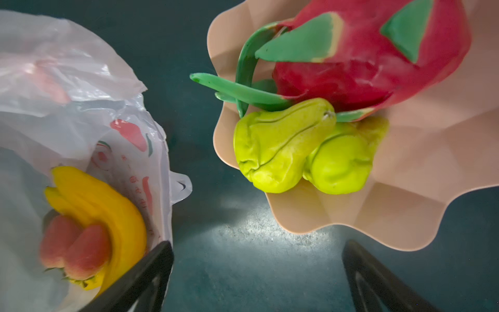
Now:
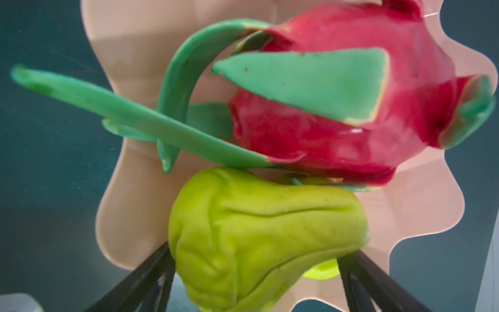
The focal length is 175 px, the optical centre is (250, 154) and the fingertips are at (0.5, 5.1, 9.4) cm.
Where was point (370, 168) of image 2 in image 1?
[363, 95]
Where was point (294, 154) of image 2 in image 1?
[300, 92]
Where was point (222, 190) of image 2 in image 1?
[258, 116]
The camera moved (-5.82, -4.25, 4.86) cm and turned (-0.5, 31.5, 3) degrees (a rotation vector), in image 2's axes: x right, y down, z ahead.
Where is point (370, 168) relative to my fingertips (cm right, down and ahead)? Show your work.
Same point in image 1: (363, 95)
Lens distortion: small
With the camera's turn undone = (363, 95) rotated by (0.5, -31.5, -3) degrees = (252, 100)
Parallax in x = 252 − 370 = -118 px
Pixels from centre = 252 − 250 = 2 px
Depth = (focal length × move right − pixels from centre × move ahead) ÷ parallax = (175 × (-5.82) − 2 × 4.86) ÷ (-118) = (-1018.5 − 9.72) ÷ (-118) = -1028.22 ÷ (-118) = 8.7 cm
Right of the camera = (x − centre x) × depth ÷ focal length = (370 − 250) × 8.7 ÷ 175 = 6.0 cm
Down from the camera = (y − centre y) × depth ÷ focal length = (168 − 154) × 8.7 ÷ 175 = 0.7 cm
From the fingertips = (right, down, depth) − fingertips = (6.0, 0.7, 8.7) − (0.5, 5.1, 9.4) = (5.5, -4.4, -0.7) cm
Between the fingers? no
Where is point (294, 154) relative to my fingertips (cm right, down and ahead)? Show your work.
Same point in image 1: (300, 92)
Lens distortion: small
With the camera's turn undone = (300, 92) rotated by (0.5, -31.5, -3) degrees = (198, 90)
Parallax in x = 198 − 294 = -96 px
Pixels from centre = 198 − 250 = -52 px
Depth = (focal length × move right − pixels from centre × move ahead) ÷ parallax = (175 × (-5.82) − (-52) × 4.86) ÷ (-96) = (-1018.5 − (-252.72)) ÷ (-96) = -765.78 ÷ (-96) = 8.0 cm
Right of the camera = (x − centre x) × depth ÷ focal length = (294 − 250) × 8.0 ÷ 175 = 2.0 cm
Down from the camera = (y − centre y) × depth ÷ focal length = (154 − 154) × 8.0 ÷ 175 = 0.0 cm
From the fingertips = (right, down, depth) − fingertips = (2.0, 0.0, 8.0) − (0.5, 5.1, 9.4) = (1.5, -5.1, -1.4) cm
Between the fingers? no
